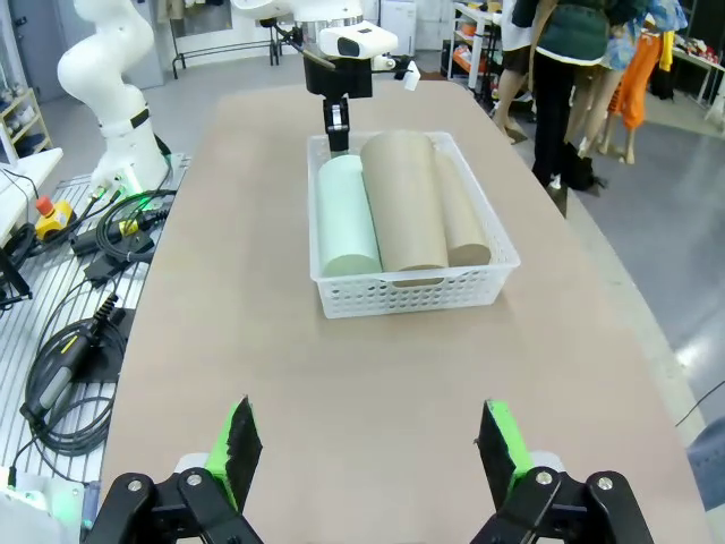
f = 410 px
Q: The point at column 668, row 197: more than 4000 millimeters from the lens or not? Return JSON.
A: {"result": false}
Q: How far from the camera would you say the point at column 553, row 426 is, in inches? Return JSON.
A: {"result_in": 14.0}
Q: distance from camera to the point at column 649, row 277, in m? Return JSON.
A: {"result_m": 1.677}
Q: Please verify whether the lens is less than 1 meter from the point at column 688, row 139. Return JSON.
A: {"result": false}
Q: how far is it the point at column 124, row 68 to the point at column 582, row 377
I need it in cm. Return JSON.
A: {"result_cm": 90.9}
